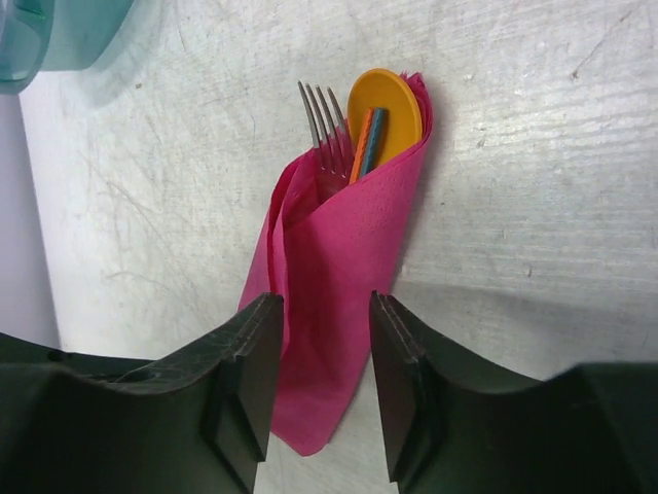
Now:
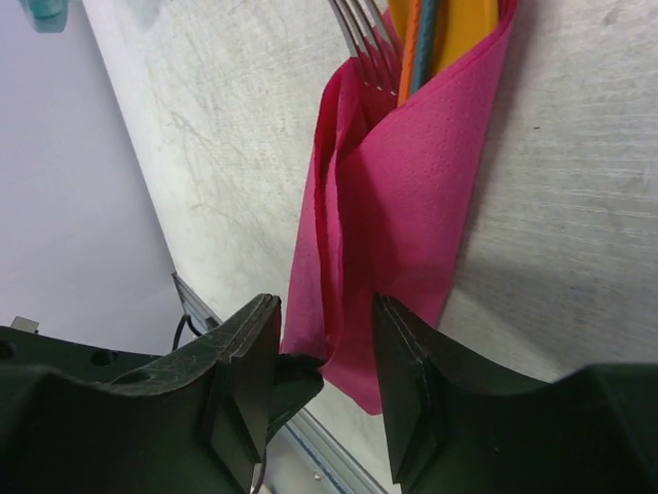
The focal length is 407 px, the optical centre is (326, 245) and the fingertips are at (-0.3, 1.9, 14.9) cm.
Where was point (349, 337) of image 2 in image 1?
[288, 377]
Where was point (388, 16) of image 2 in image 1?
[347, 124]
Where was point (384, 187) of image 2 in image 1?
[336, 241]
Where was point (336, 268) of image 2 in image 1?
[285, 312]
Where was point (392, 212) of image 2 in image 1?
[340, 260]
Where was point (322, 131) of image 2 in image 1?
[277, 200]
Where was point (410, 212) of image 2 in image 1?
[356, 259]
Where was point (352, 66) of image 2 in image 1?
[312, 154]
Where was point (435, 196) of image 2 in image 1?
[377, 246]
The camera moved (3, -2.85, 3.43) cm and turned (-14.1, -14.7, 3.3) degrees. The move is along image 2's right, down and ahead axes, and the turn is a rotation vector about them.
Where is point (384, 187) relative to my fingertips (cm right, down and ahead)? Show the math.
Same point in image 1: (336, 241)
Lens distortion: small
With the camera's turn undone = (336, 241) rotated by (14.1, 14.7, -3.3) degrees = (443, 132)
Shift in x = 443 - 384 = 59 px
Pixels from centre = 443 - 326 = 117 px
Depth = (focal length * move right - pixels from centre * move ahead) / shift = (407 * 3 - 117 * 3.43) / 59 = (1221 - 401.31) / 59 = 819.69 / 59 = 13.9 cm
Right of the camera = (x - centre x) * depth / focal length = (384 - 326) * 13.9 / 407 = 2.0 cm
Down from the camera = (y - centre y) * depth / focal length = (187 - 245) * 13.9 / 407 = -2.0 cm
From the fingertips = (right, down, depth) - fingertips = (2.0, -2.0, 13.9) - (-0.3, 1.9, 14.9) = (2.3, -3.9, -1.0) cm
Would the fingertips close on that exact spot? no
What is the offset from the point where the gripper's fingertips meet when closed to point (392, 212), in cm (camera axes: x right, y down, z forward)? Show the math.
Same point in image 1: (340, 260)
Lens distortion: small
With the camera's turn undone = (340, 260) rotated by (14.1, 14.7, -3.3) degrees = (448, 152)
Shift in y = 152 - 212 = -60 px
Pixels from centre = 152 - 245 = -93 px
Depth = (focal length * move down - pixels from centre * move ahead) / shift = (407 * (-2.85) - (-93) * 3.43) / (-60) = (-1159.95 - (-318.99)) / (-60) = -840.96 / (-60) = 14.0 cm
Right of the camera = (x - centre x) * depth / focal length = (392 - 326) * 14.0 / 407 = 2.3 cm
Down from the camera = (y - centre y) * depth / focal length = (212 - 245) * 14.0 / 407 = -1.1 cm
From the fingertips = (right, down, depth) - fingertips = (2.3, -1.1, 14.0) - (-0.3, 1.9, 14.9) = (2.6, -3.0, -0.9) cm
Would the fingertips close on that exact spot? no
